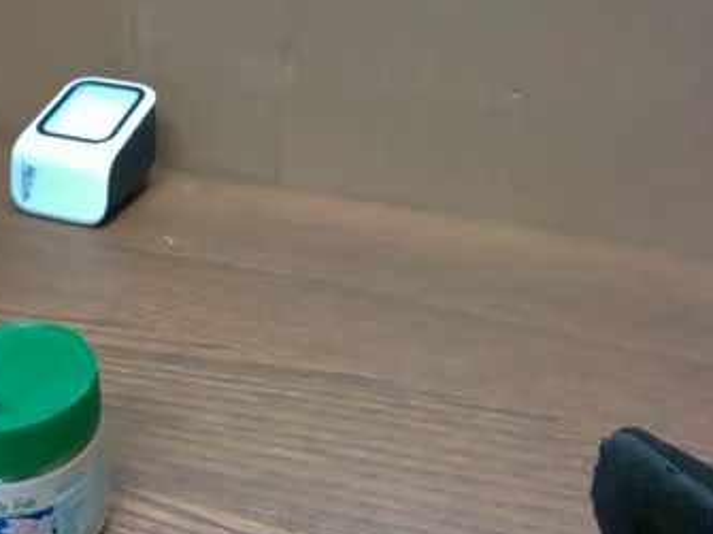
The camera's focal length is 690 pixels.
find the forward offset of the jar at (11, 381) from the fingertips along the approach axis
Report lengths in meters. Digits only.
0.137

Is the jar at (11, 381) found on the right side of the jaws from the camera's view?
No

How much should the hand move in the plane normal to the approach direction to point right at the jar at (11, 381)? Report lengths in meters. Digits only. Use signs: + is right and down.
-0.098, 0.097

